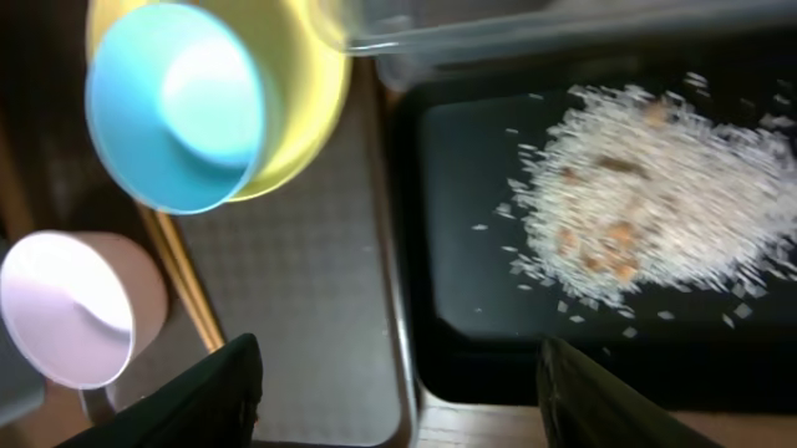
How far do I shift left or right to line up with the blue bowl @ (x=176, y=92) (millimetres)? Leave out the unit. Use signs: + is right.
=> -154
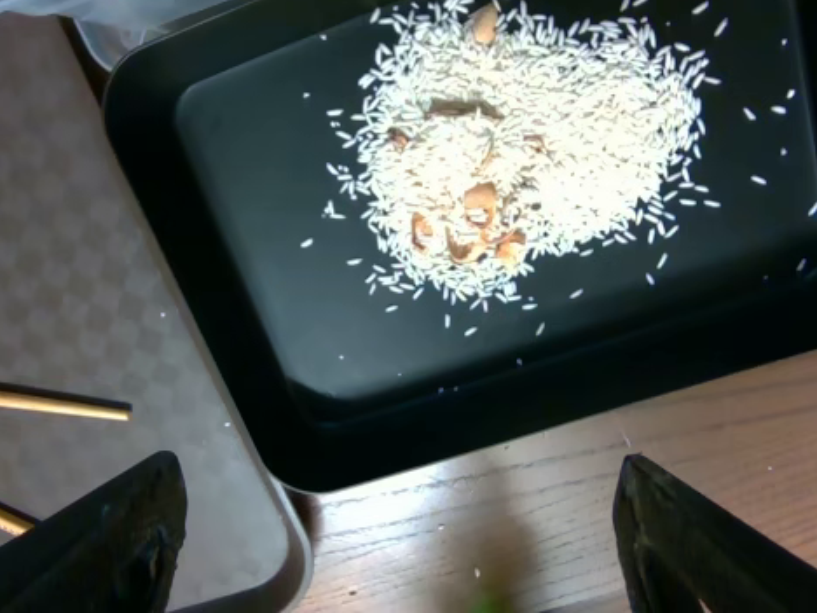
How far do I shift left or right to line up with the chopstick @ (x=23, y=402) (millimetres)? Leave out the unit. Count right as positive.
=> -184
